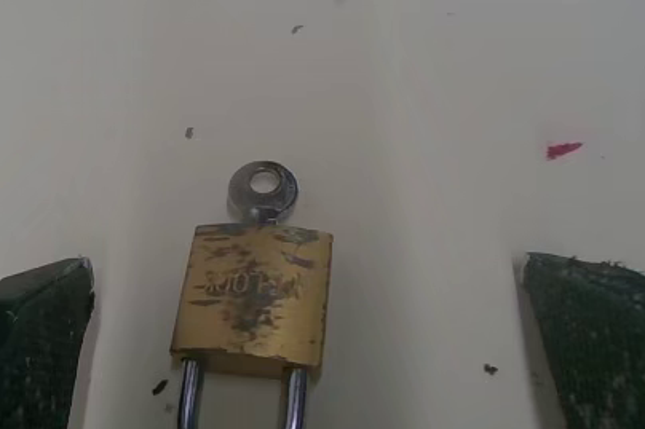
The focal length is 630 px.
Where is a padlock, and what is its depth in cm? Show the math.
Location: (257, 279)
Edges: (177, 313), (323, 341)
Apparent size = sqrt((323 - 177)^2 + (341 - 313)^2) = 149 px
Actual size: about 2.3 cm
Depth = focal length * actual size / apparent size = 630 * 2.3 / 149 = 9.7 cm
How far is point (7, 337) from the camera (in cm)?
7.1
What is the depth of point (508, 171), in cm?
11.4
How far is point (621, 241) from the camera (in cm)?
10.5
